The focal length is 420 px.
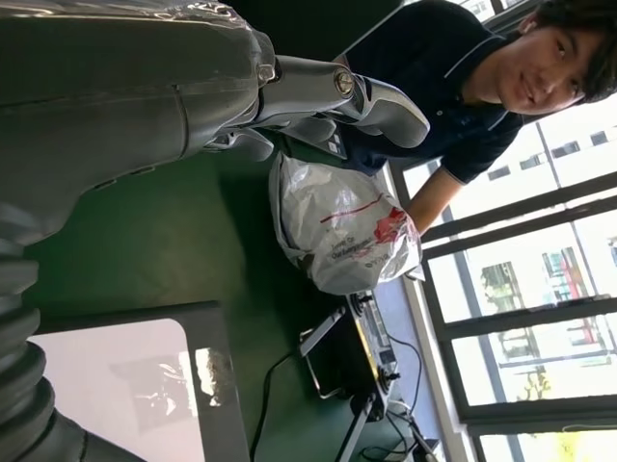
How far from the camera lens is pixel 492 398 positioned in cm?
276.1

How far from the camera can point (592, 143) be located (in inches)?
101.18

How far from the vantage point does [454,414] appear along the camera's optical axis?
9.180ft

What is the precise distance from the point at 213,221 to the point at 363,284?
0.568ft

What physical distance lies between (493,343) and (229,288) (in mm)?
2833

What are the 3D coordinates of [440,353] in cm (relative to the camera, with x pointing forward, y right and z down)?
(298.4, 95.8, 89.6)

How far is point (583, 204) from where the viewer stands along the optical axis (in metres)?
2.57

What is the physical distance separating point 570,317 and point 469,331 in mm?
642

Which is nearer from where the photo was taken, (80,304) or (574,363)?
(80,304)

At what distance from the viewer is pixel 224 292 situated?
1.388 ft

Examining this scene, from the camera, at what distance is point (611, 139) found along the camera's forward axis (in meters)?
2.50

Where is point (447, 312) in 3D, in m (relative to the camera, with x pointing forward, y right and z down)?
(3.039, 1.032, 0.604)

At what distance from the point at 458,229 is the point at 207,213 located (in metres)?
2.89

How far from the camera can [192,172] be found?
44.3 centimetres

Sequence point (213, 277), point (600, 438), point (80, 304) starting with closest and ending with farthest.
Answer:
point (80, 304)
point (213, 277)
point (600, 438)

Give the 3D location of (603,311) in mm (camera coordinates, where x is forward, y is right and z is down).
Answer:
(2431, 1783, 486)

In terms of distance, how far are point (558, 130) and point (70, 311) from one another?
3.12m

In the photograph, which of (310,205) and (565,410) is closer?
(310,205)

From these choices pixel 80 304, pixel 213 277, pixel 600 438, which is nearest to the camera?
pixel 80 304

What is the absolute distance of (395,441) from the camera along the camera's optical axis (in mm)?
606

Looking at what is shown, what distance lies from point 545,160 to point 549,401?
157.3 centimetres

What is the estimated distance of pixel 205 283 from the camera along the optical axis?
0.41m
